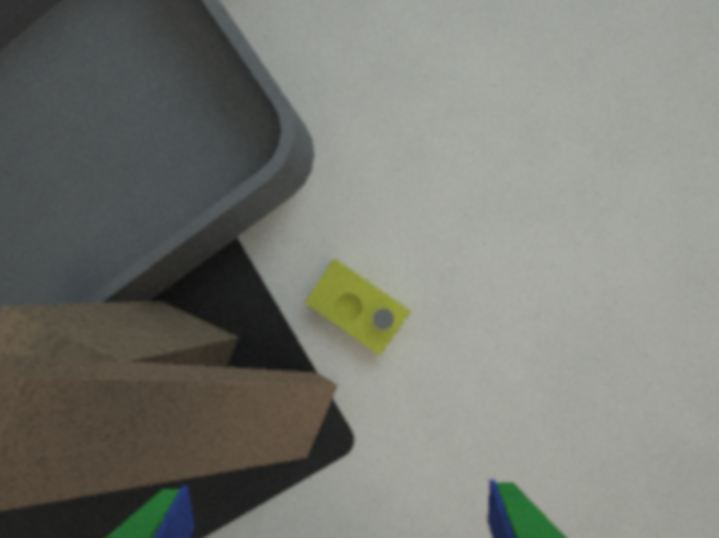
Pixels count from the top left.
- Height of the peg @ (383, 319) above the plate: 8 millimeters
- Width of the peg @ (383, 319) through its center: 14 millimeters
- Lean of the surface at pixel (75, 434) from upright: 25°
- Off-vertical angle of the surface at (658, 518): 90°
